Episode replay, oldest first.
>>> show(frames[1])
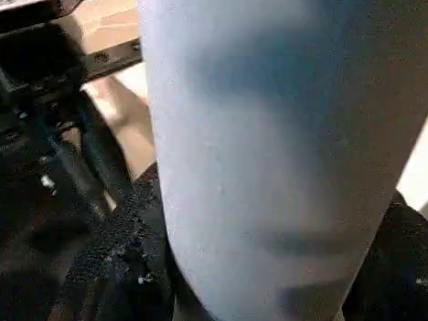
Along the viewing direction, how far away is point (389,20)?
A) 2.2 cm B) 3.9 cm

B

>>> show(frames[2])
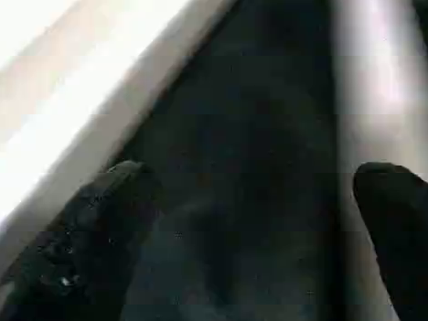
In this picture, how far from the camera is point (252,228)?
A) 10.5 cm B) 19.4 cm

B

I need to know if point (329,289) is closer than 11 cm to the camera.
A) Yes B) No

B

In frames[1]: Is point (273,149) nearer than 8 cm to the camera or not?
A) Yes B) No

A

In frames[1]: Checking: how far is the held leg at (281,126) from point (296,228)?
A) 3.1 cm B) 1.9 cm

B

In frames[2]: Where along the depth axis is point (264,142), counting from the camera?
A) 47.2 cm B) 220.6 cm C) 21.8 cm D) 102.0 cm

C

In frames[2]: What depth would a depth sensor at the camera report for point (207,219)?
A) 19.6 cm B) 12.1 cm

A

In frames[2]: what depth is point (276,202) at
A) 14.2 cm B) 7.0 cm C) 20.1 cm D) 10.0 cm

C

